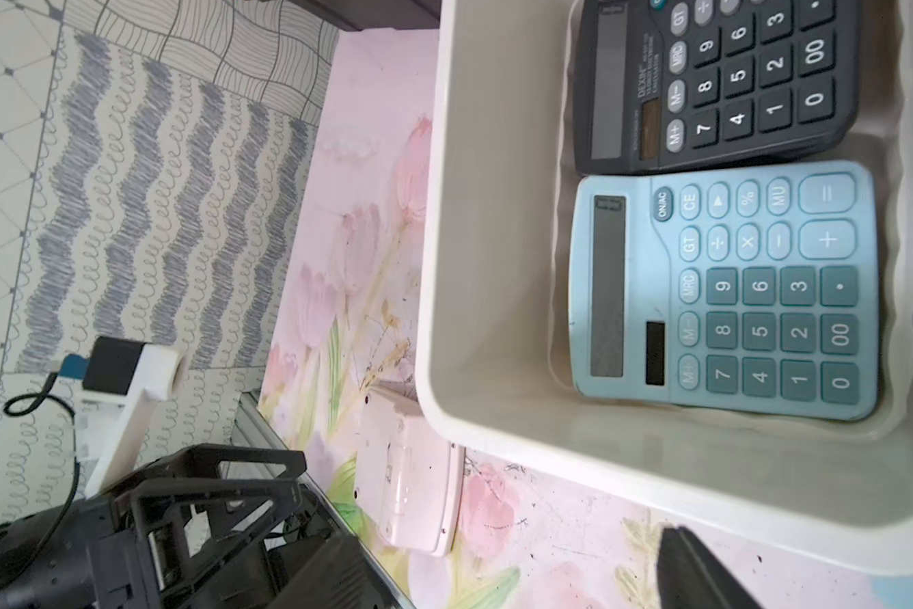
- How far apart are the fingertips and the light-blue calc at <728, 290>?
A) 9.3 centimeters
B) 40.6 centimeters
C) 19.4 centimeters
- C
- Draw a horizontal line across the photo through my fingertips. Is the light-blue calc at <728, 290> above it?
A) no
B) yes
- B
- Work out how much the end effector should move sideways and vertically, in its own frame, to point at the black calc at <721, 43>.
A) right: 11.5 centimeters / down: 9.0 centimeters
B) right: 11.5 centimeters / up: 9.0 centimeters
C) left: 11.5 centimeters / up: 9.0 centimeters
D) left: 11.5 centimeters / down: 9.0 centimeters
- B
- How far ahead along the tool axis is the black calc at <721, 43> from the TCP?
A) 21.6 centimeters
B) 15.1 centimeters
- A
